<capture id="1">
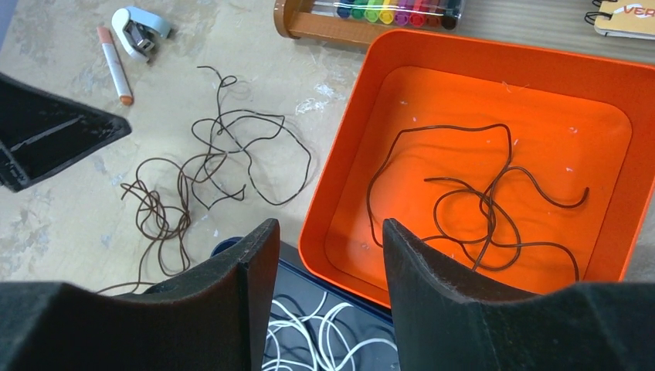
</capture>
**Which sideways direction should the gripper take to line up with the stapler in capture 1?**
left

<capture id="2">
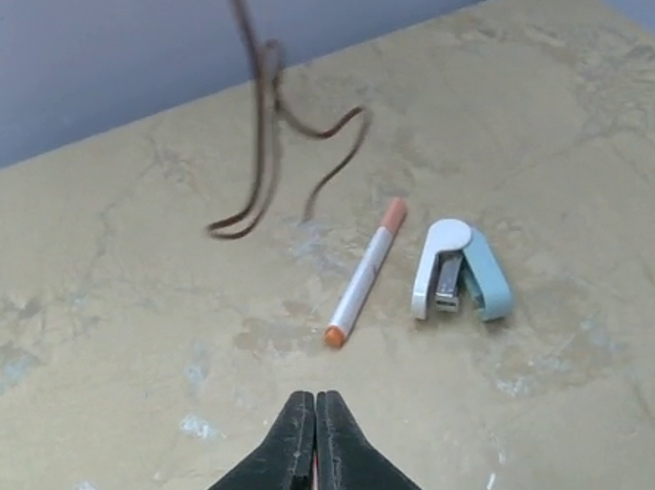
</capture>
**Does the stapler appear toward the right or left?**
right

